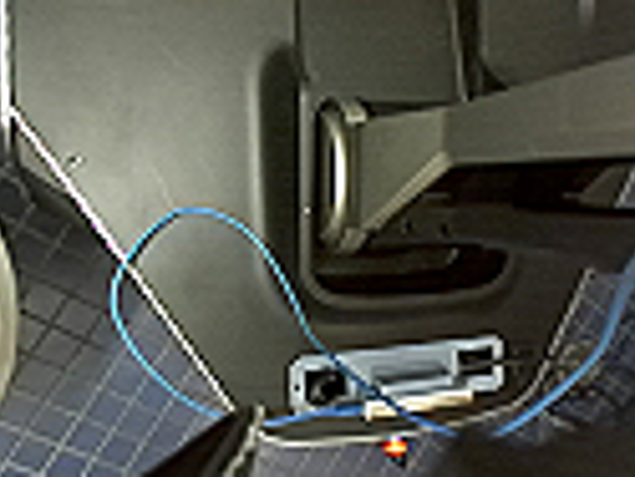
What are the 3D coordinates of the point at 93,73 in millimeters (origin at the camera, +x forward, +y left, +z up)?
(362, 177, 131)

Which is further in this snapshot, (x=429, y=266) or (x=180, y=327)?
(x=429, y=266)

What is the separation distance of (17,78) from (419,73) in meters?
0.358

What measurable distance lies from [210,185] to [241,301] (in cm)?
10.4

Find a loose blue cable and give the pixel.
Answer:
(139, 241)

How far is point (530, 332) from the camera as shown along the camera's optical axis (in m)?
0.485

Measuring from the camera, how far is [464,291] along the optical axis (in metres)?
0.426

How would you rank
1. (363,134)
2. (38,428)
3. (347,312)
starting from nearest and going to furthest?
(363,134) → (347,312) → (38,428)

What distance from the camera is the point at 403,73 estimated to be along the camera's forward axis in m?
0.467

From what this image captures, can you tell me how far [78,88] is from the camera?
0.358 metres

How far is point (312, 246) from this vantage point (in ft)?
1.268

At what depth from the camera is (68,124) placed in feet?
1.166

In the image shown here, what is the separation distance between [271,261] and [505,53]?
1.063ft

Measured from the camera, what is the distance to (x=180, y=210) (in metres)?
0.372

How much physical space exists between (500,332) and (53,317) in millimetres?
596

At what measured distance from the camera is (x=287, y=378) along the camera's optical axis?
0.412 meters

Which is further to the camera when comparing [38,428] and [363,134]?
[38,428]

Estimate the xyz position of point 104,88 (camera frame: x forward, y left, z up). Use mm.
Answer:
(364, 170, 120)
